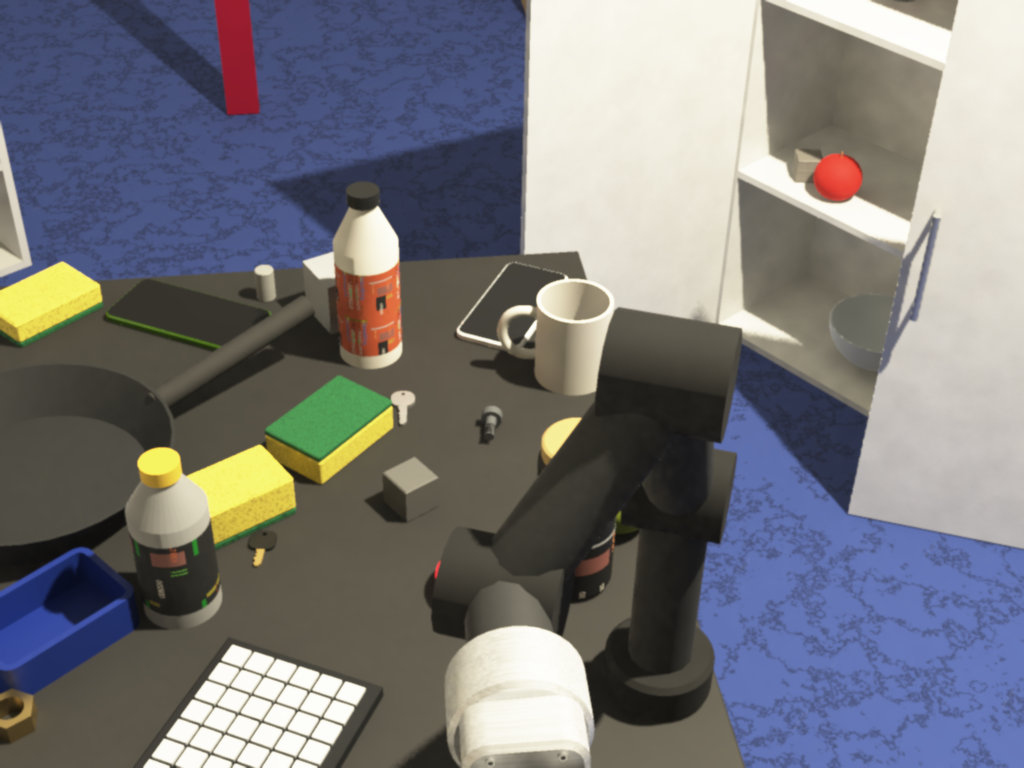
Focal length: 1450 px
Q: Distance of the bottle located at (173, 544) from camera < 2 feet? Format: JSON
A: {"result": false}
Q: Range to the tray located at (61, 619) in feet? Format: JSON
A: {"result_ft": 3.7}
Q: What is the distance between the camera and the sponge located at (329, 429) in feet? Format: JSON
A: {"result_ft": 4.2}
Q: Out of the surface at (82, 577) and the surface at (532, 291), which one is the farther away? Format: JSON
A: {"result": "surface at (532, 291)"}
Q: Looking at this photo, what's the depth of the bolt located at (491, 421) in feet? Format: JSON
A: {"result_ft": 4.3}
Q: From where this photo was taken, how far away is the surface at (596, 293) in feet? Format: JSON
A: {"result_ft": 4.5}
